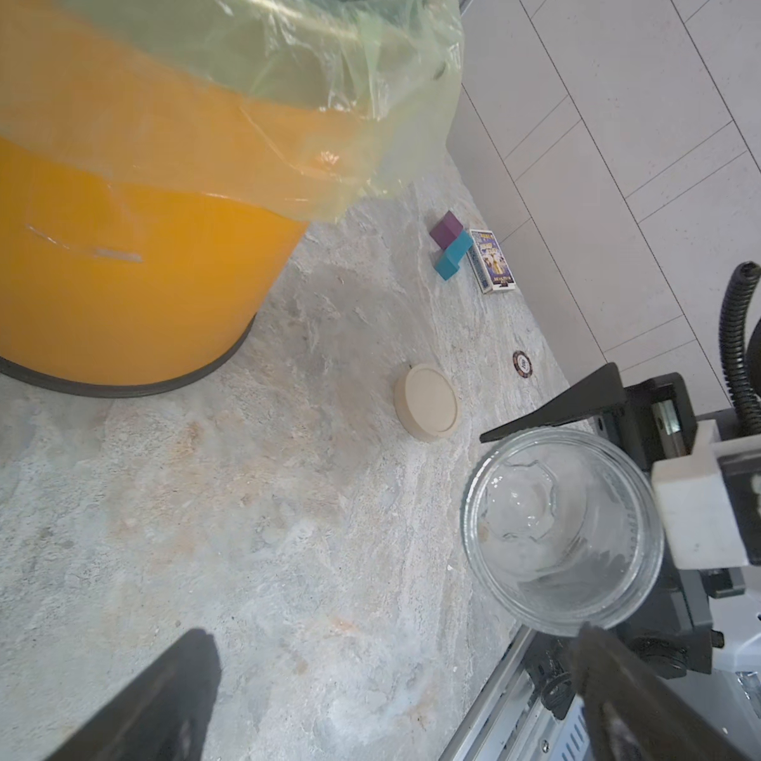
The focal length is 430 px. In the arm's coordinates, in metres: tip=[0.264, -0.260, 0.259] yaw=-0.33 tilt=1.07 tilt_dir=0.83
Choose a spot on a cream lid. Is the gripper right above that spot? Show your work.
Cream lid: at (425, 410)
Going straight down, the gripper lands at: (174, 634)
Offset right in the picture ≈ 0.198 m
Offset up in the picture ≈ 0.194 m
Picture right, in the arm's axes = (cos(yaw), sin(yaw)) = (cos(-0.33), sin(-0.33)) = (0.946, -0.324)
Picture up, in the arm's axes = (-sin(yaw), cos(yaw)) = (0.324, 0.946)
Move = offset right × picture right + offset up × picture up = 0.198 × (0.946, -0.324) + 0.194 × (0.324, 0.946) = (0.250, 0.119) m
Target = tip + move = (0.264, -0.260) + (0.250, 0.119) = (0.514, -0.141) m
Length of the move = √(0.250² + 0.119²) = 0.277 m
Lined up (within 0.02 m)? 0.277 ≥ 0.02, so no
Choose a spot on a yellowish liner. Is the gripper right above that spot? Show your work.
Yellowish liner: at (269, 78)
Going straight down, the gripper lands at: (174, 634)
Offset right in the picture ≈ -0.052 m (measured parallel to the ground, though from here the point appears right of the landing spot)
Offset up in the picture ≈ 0.137 m
Picture right, in the arm's axes = (cos(yaw), sin(yaw)) = (cos(-0.33), sin(-0.33)) = (0.946, -0.324)
Picture up, in the arm's axes = (-sin(yaw), cos(yaw)) = (0.324, 0.946)
Move = offset right × picture right + offset up × picture up = -0.052 × (0.946, -0.324) + 0.137 × (0.324, 0.946) = (-0.005, 0.146) m
Target = tip + move = (0.264, -0.260) + (-0.005, 0.146) = (0.259, -0.114) m
Length of the move = √((-0.005)² + 0.146²) = 0.146 m
Lined up (within 0.02 m)? 0.146 ≥ 0.02, so no
